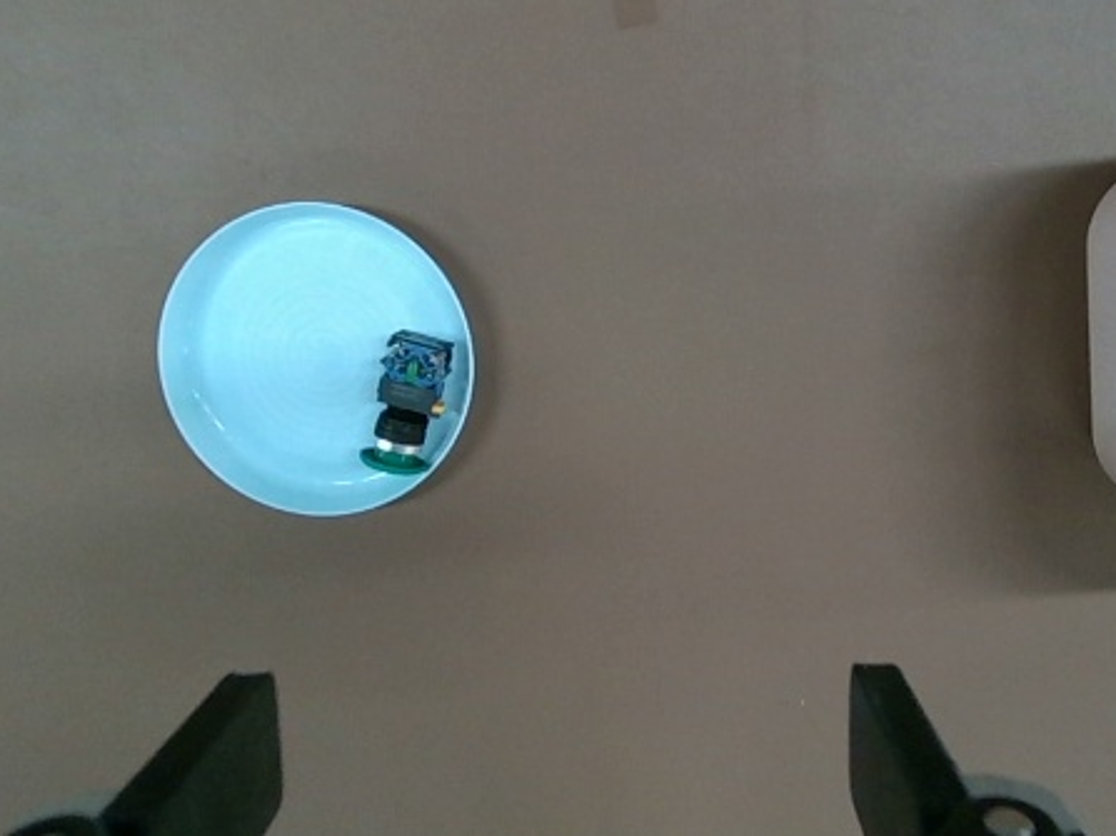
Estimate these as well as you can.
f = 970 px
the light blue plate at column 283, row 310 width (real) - 0.185m
